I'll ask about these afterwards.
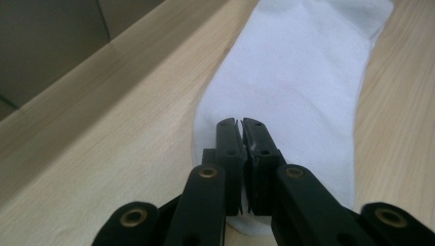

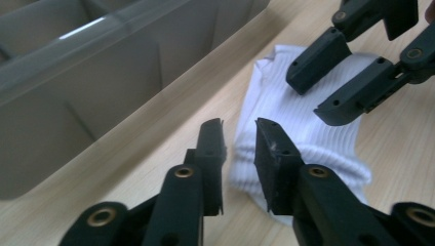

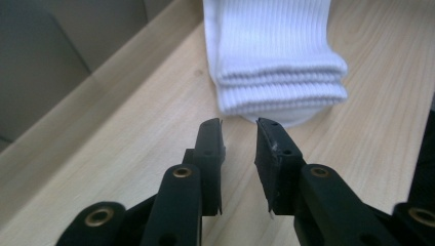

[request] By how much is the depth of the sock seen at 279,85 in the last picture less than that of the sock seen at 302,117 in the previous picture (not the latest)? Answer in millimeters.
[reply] 31 mm
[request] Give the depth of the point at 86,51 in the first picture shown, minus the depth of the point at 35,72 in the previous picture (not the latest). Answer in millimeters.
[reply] 46 mm
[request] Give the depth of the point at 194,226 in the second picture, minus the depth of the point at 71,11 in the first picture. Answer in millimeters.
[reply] -48 mm
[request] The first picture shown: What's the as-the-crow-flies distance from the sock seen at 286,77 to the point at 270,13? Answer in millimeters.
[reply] 58 mm
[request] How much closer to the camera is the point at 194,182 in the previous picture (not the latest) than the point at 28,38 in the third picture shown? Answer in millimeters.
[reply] 37 mm
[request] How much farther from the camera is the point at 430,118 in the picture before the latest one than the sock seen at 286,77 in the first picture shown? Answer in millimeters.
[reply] 70 mm
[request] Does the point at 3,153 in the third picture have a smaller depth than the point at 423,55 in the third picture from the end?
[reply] yes
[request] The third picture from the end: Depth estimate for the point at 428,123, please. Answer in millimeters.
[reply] 147 mm
